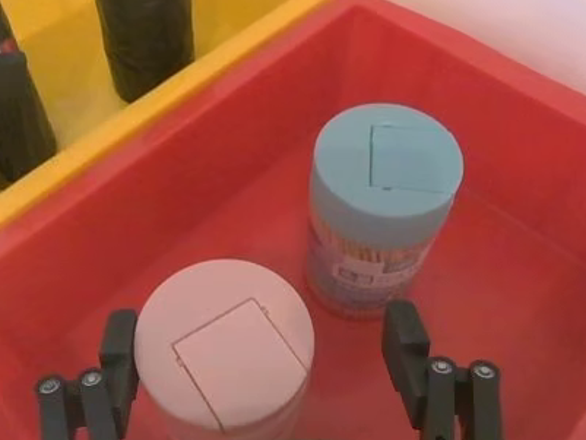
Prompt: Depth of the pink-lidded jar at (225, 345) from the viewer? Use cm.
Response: 15.0 cm from the camera.

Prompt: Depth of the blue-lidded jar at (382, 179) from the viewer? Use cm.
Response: 17.9 cm from the camera.

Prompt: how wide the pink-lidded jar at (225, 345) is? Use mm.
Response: 50 mm

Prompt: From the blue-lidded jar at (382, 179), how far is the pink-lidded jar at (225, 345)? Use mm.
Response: Best guess: 72 mm.

